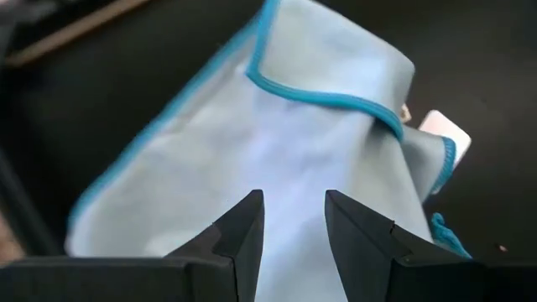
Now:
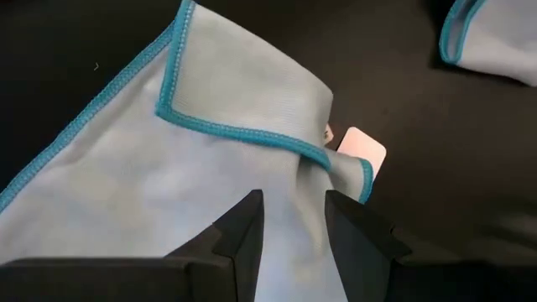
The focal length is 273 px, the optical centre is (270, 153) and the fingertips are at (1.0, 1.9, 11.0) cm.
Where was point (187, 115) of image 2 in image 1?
[273, 81]
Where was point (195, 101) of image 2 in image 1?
[280, 69]
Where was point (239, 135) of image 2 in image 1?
[318, 99]
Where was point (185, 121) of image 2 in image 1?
[271, 86]
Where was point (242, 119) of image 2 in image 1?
[322, 86]
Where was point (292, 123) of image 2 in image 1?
[368, 89]
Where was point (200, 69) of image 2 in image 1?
[287, 41]
